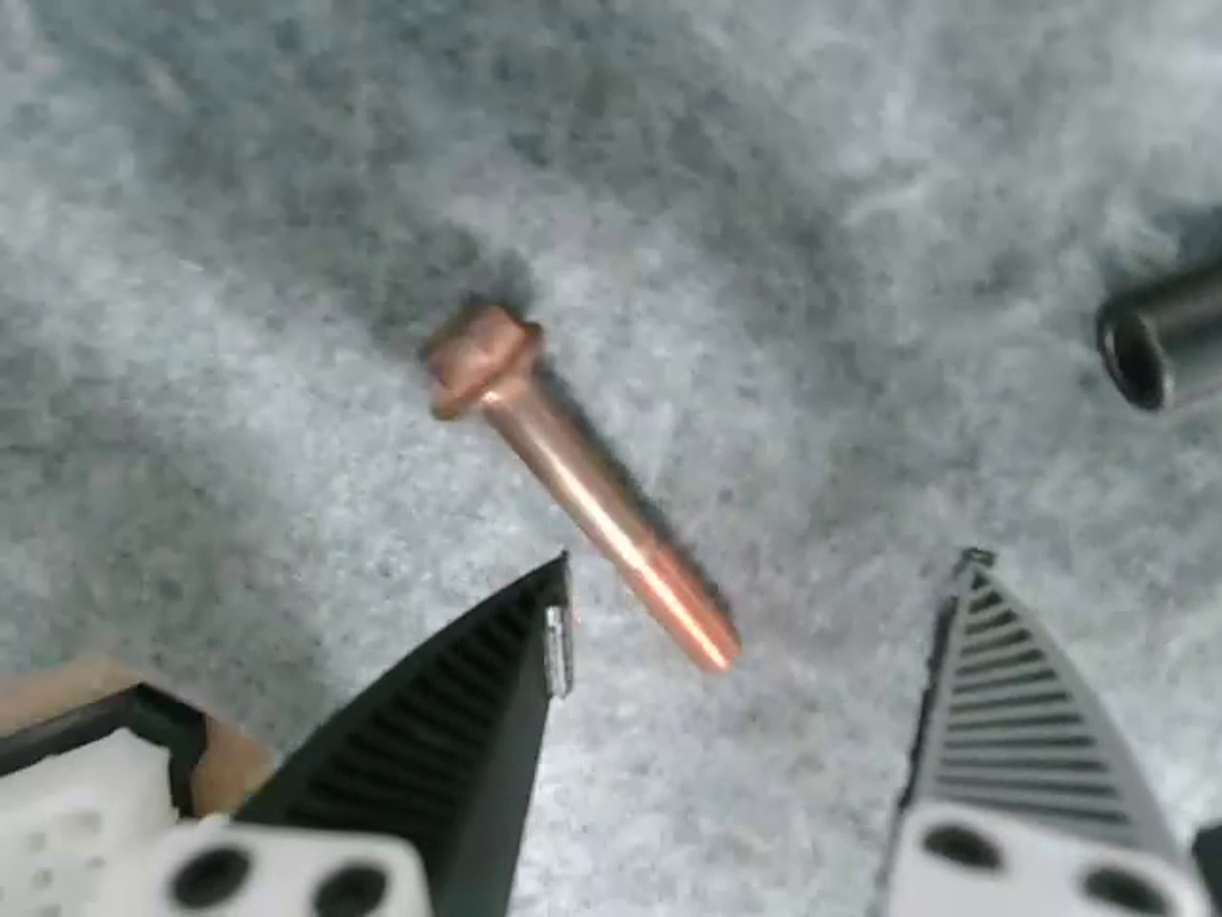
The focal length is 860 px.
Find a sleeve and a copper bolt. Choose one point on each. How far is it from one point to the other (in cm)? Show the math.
Sleeve: at (1165, 335), depth ≈ 12.8 cm
Copper bolt: at (575, 480), depth ≈ 13.8 cm
Difference across the image ≈ 9.1 cm
Depth difference = 13.8 - 12.8 = 1.0 cm
Distance = √(difference across the image² + depth difference²) = √(9.1² + 1.0²) = 9.2 cm
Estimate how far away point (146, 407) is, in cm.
13.7
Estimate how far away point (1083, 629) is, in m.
0.157
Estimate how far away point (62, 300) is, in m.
0.131
